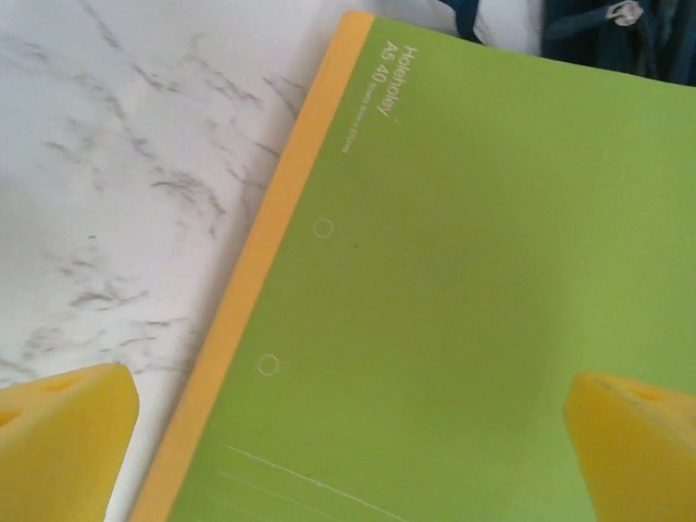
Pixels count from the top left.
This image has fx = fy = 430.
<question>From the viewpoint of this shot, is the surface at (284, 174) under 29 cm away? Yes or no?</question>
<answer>Yes</answer>
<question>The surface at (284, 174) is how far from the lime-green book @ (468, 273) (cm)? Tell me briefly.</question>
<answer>About 6.4 cm apart.</answer>
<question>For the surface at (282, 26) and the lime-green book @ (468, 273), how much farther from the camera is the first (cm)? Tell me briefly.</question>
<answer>2.5 cm, approximately.</answer>
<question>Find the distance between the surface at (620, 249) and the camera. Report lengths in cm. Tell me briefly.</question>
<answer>About 12.7 cm from the camera.</answer>
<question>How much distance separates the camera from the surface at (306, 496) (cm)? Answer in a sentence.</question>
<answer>Its depth is about 12.0 cm.</answer>
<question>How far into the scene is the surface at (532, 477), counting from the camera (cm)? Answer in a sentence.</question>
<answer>The camera is 11.8 cm from the surface at (532, 477).</answer>
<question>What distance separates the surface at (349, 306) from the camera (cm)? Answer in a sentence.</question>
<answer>That's 12.7 cm.</answer>
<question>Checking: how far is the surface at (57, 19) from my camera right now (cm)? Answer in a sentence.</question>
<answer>It's roughly 11.4 cm from the lens.</answer>
